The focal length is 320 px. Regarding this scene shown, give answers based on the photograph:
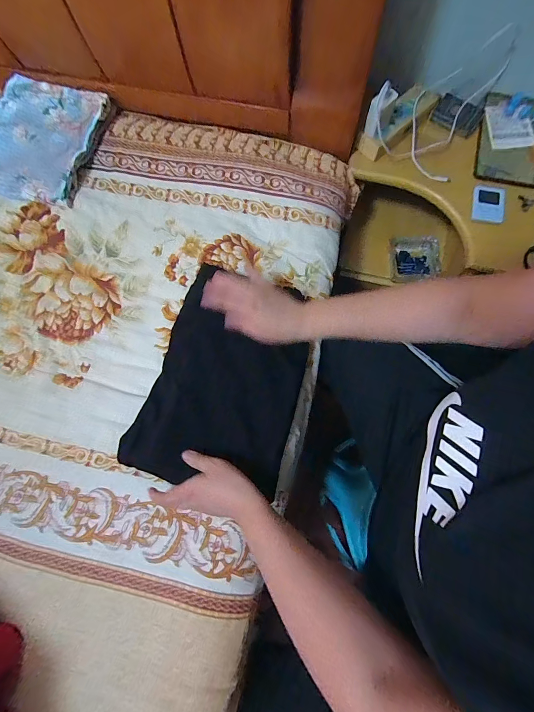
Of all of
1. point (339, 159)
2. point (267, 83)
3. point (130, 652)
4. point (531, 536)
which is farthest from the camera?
point (339, 159)

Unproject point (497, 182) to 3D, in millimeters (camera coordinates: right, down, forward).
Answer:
(436, -331, 579)

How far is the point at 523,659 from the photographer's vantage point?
176 millimetres

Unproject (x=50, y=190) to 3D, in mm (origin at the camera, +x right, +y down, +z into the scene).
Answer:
(-396, -307, 567)

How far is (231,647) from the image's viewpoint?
1.541 feet

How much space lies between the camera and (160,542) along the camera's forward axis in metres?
0.470

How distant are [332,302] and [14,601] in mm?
609

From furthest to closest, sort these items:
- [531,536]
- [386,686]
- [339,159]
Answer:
[339,159]
[386,686]
[531,536]

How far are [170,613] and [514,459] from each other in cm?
46.9

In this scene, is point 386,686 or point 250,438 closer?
point 386,686

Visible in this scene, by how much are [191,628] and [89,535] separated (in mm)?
188

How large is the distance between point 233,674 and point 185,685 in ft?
0.210

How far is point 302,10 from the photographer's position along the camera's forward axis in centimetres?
40.4

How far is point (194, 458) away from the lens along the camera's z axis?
0.446 m

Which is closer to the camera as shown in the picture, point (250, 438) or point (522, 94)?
point (250, 438)

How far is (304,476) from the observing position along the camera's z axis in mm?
931

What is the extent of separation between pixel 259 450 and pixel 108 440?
0.771 ft

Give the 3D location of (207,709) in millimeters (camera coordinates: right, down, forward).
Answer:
(-77, 457, 447)

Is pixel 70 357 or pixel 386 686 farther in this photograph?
pixel 70 357

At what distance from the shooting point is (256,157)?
551 millimetres

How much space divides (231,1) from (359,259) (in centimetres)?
49.5

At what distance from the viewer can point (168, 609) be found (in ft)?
1.500

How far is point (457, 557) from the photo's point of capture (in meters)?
0.229
